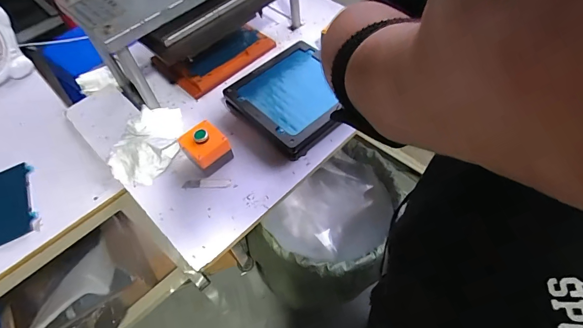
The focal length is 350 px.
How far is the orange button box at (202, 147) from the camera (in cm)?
69.5
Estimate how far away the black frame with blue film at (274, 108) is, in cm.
76.1
